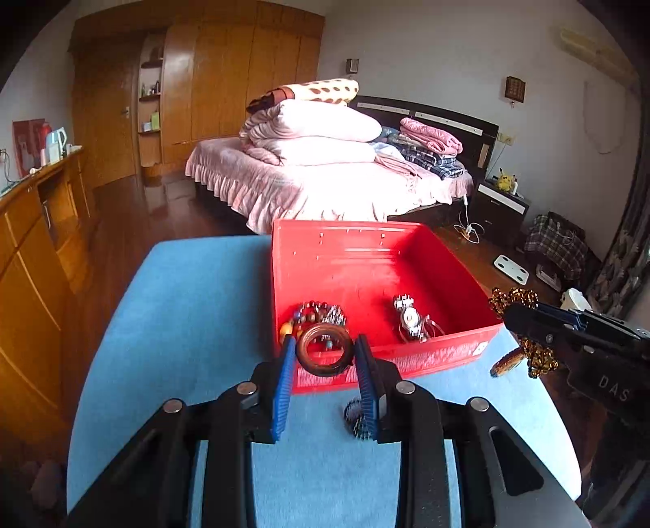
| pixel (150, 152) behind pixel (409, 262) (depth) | 192.8 centimeters |
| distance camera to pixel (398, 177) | 123.5 centimeters |
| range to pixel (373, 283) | 36.3 centimeters |
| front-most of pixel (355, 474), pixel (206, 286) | pixel (355, 474) |
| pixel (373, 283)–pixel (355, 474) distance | 26.0 centimeters |
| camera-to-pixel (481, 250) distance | 165.6 centimeters |
